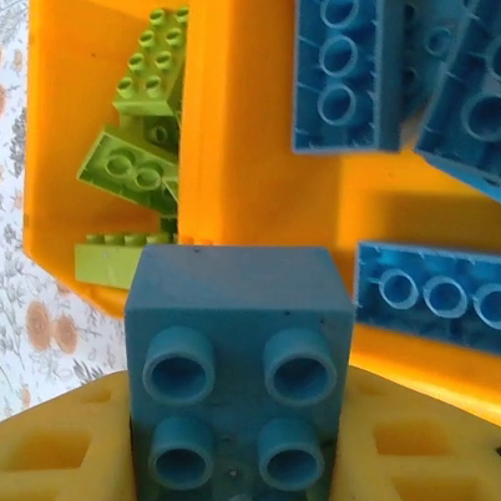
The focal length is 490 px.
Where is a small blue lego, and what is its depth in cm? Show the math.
Position in the image: (237, 372)
Opposite edges: (128, 376), (345, 376)
Size in pixels = 345 - 128 = 217 px
Actual size ~ 3.1 cm
Depth = focal length * actual size / size in pixels = 490 * 3.1 / 217 = 7.0 cm
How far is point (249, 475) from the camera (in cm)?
7.5
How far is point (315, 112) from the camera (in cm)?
17.2
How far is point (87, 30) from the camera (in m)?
0.25
